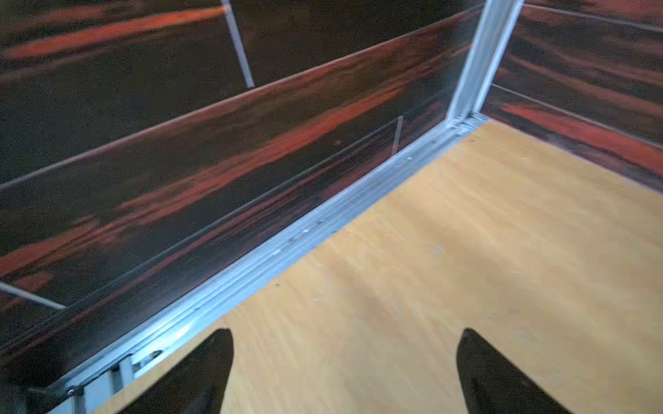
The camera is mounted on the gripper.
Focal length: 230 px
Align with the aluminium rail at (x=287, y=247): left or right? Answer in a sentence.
Relative to the gripper, the aluminium rail at (x=287, y=247) is on the left.
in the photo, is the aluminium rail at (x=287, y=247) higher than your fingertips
Yes.
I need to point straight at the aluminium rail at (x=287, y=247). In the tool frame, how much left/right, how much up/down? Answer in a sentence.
The alignment correction needed for the aluminium rail at (x=287, y=247) in the end effector's frame is 2.7 in to the left and 3.7 in down.
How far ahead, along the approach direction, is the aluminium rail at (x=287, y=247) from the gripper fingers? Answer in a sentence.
The approach-axis offset between the TCP and the aluminium rail at (x=287, y=247) is 7.5 in.
